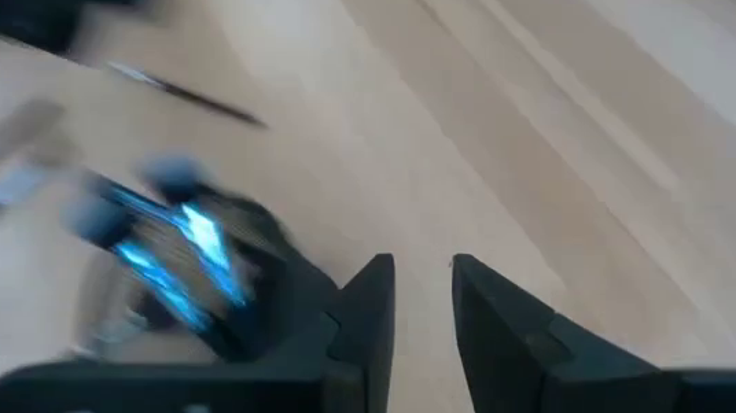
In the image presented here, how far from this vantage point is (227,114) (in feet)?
1.086

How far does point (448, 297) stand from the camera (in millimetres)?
251

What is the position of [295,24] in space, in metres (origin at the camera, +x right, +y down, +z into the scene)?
(-0.056, -0.143, 0.350)

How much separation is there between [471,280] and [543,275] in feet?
0.582

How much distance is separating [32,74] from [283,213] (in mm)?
287

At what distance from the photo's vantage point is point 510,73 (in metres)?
0.293

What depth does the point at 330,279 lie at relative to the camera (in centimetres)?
26.6

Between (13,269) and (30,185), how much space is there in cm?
7.2

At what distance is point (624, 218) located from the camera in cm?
25.2

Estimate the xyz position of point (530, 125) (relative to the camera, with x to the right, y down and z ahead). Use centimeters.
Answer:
(10.4, -5.1, 27.7)

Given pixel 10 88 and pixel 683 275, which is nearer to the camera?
pixel 683 275

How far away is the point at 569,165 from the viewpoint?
0.869ft

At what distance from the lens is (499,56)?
299 millimetres

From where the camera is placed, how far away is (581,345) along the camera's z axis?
2.43 inches

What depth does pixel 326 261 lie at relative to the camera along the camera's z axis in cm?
27.3

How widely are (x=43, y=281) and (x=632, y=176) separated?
429mm

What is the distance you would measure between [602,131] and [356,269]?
6.92 inches

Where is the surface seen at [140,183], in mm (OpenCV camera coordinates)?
(-163, -17, 325)

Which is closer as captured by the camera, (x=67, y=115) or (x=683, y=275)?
(x=683, y=275)

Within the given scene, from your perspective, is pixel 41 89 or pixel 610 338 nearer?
pixel 610 338

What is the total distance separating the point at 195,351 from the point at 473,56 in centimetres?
27.1
